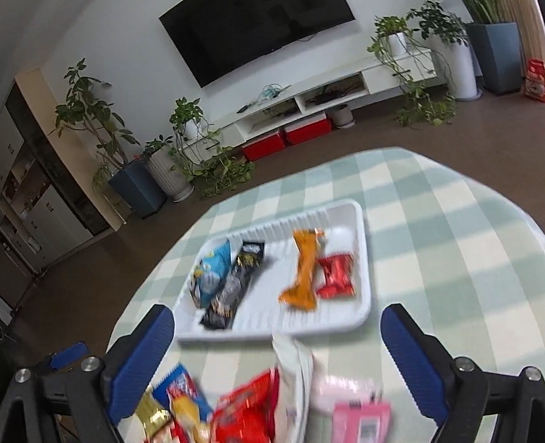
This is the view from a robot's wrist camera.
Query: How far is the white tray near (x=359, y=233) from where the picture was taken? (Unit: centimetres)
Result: 30.9
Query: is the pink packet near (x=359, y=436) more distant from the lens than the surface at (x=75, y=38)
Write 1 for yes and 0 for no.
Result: 0
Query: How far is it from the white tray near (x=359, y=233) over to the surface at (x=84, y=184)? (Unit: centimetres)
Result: 305.6
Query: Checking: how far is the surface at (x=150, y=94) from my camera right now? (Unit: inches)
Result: 82.1
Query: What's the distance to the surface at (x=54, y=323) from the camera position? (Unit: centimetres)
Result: 188.8
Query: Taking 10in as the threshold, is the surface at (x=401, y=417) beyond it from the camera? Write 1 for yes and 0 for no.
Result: 0
